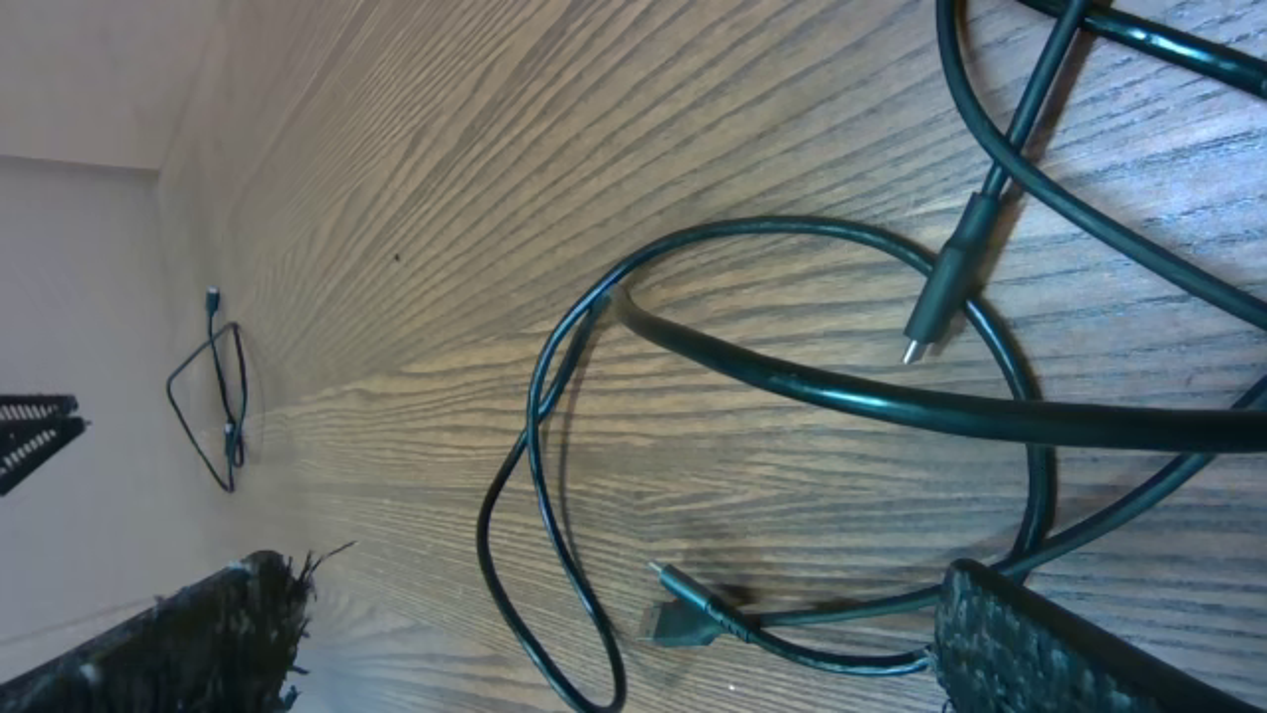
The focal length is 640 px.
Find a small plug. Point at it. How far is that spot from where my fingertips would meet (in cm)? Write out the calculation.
Where the fingertips would meet: pixel (626, 589), depth ≈ 9.5 cm
Small plug: pixel (953, 280), depth ≈ 14.1 cm
Forward = object depth - fingertip depth = 14.1 - 9.5 = 4.6 cm
Right of the fingertips ≈ 7.2 cm
Down from the fingertips ≈ -5.1 cm
Distance = √(forward² + right² + down²) = √(4.6² + 7.2² + (-5.1)²) = 10.0 cm
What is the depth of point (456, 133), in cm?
31.3
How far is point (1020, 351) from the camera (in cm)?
14.6
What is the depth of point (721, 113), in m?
0.198
